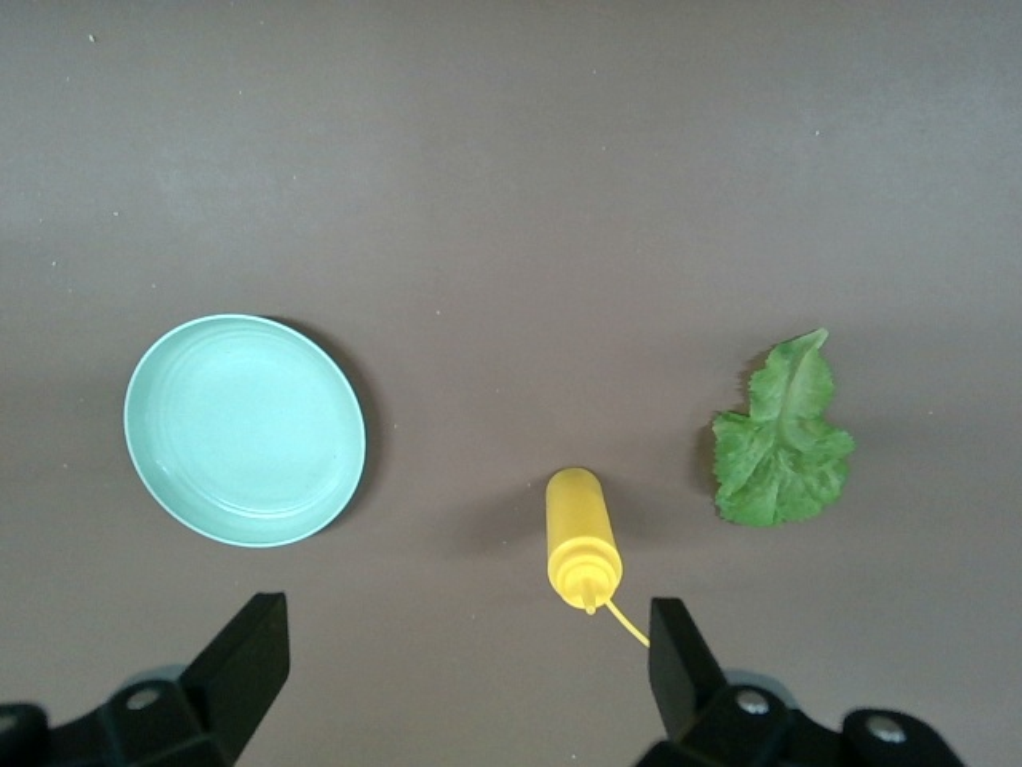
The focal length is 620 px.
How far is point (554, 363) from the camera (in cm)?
50.4
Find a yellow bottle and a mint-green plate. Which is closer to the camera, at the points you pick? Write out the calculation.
Yellow bottle: pixel (583, 560), depth ≈ 37.8 cm
Mint-green plate: pixel (243, 419), depth ≈ 51.8 cm
Comparison: 37.8 < 51.8
Answer: yellow bottle
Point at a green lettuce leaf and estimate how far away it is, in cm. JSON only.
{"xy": [778, 456], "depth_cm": 50.8}
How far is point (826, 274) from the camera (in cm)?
48.1
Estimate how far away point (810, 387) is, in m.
0.480
